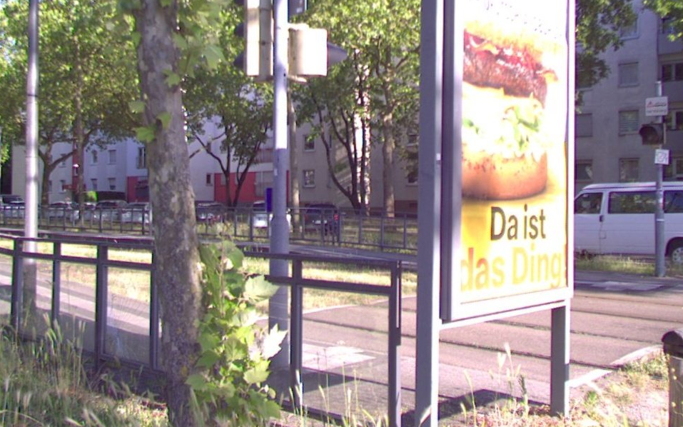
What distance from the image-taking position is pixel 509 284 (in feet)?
41.2

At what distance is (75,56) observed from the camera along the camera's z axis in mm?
32082

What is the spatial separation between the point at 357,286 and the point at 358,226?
6.34 m

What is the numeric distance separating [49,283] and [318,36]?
291 centimetres

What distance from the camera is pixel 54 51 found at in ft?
102

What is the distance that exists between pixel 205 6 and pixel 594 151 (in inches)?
1698

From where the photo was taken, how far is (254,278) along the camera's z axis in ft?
39.5

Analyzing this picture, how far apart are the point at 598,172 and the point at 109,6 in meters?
43.2

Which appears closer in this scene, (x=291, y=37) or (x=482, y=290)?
(x=291, y=37)

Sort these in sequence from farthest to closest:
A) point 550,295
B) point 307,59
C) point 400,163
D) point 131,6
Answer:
1. point 400,163
2. point 550,295
3. point 307,59
4. point 131,6

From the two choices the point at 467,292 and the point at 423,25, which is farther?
the point at 467,292

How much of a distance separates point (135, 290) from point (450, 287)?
5.05 metres

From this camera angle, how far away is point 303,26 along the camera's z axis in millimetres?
5785

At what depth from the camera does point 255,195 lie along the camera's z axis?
196ft

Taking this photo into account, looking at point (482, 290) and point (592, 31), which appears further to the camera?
point (592, 31)

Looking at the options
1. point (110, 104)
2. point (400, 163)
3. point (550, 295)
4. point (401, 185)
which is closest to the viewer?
point (550, 295)

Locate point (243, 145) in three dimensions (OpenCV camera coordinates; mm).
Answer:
(-6420, -4333, 46406)

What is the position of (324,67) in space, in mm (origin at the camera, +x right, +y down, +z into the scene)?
(-141, -1161, 5781)

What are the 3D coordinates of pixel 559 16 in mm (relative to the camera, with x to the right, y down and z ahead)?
(1252, -1104, 4077)

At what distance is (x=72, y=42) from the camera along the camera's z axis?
93.0ft

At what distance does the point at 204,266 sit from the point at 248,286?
4.21 m

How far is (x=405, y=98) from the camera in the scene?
34.5 meters

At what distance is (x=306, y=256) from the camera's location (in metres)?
3.90
